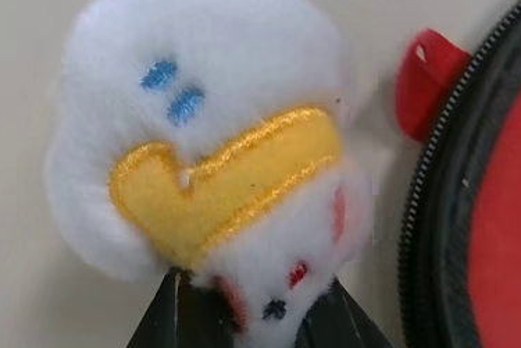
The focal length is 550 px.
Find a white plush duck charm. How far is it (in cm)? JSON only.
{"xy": [202, 169], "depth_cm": 7.6}
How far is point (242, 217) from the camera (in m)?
0.074
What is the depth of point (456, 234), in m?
0.127
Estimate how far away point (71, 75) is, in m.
0.082
